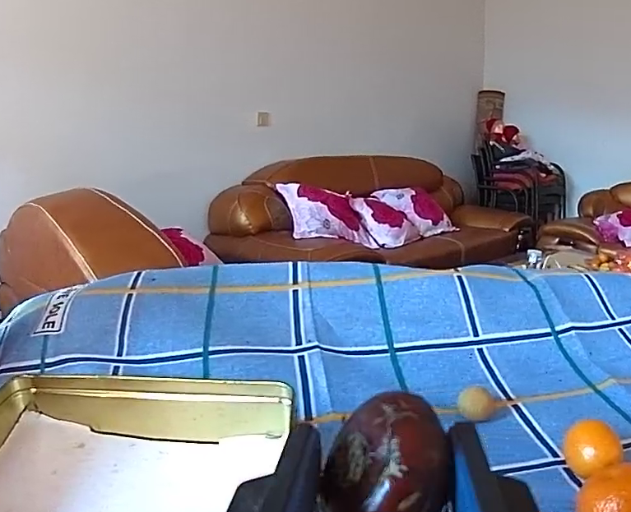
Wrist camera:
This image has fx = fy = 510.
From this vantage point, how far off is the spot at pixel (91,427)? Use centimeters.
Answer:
It's about 30 centimeters away.
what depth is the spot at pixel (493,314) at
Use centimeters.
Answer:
Depth: 43 centimeters.
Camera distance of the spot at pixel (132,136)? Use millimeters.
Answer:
Somewhere near 2467 millimeters.
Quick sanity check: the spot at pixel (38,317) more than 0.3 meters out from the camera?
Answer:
Yep
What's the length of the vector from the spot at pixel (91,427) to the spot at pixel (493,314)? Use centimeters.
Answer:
35 centimeters
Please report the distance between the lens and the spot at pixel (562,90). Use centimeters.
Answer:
It's 390 centimeters away.
